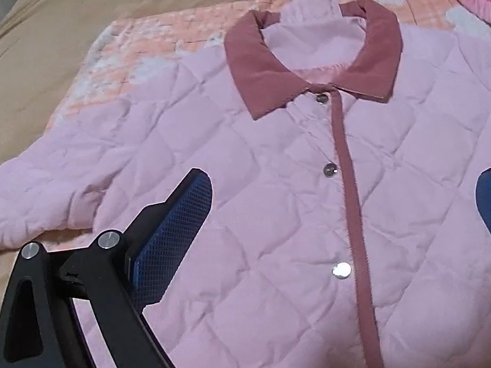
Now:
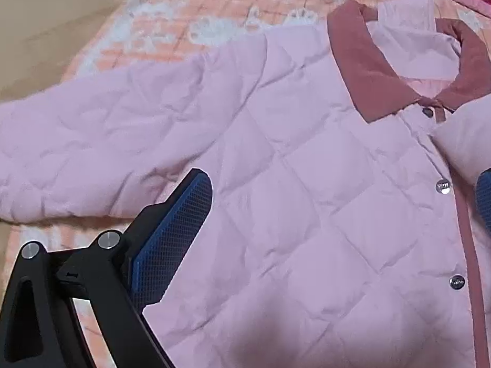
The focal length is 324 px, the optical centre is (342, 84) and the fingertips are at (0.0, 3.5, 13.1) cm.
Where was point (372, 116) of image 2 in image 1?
[258, 113]
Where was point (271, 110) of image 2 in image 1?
[174, 125]
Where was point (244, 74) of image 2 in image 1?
[157, 100]
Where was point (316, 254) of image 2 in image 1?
[200, 244]
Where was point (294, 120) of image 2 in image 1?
[192, 130]
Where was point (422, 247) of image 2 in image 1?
[302, 234]
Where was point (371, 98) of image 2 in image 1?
[257, 97]
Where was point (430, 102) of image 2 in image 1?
[323, 88]
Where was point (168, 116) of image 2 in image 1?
[102, 145]
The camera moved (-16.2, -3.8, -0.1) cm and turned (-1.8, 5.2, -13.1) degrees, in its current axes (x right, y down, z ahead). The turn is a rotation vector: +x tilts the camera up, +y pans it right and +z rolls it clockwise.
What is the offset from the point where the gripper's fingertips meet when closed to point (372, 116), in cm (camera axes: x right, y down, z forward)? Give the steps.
Match in image 1: (258, 113)
Lens distortion: small
Corrected for the turn = (258, 113) rotated by (1.8, -5.2, 13.1) degrees = (223, 80)
Parallax in x = 223 - 372 = -149 px
Pixels from centre = 223 - 342 = -119 px
Depth = (focal length · move right - pixels from centre · move ahead) / parallax = (324 · (-16.2) - (-119) · (-0.1)) / (-149) = (-5248.8 - 11.9) / (-149) = -5260.7 / (-149) = 35.3 cm
Right of the camera = (x - centre x) · depth / focal length = (372 - 342) · 35.3 / 324 = 3.3 cm
Down from the camera = (y - centre y) · depth / focal length = (116 - 84) · 35.3 / 324 = 3.5 cm
From the fingertips = (right, down, depth) - fingertips = (3.3, 3.5, 35.3) - (0.0, 3.5, 13.1) = (3.3, 0.0, 22.2) cm
Between the fingers? no
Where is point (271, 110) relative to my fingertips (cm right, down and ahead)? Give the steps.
Match in image 1: (174, 125)
Lens distortion: too large to triangulate
Depth ≈ 32.9 cm
Right of the camera ≈ -7.4 cm
Down from the camera ≈ 2.7 cm
From the fingertips = (right, down, depth) - fingertips = (-7.4, 2.7, 32.9) - (0.0, 3.5, 13.1) = (-7.4, -0.8, 19.8) cm
Between the fingers? no
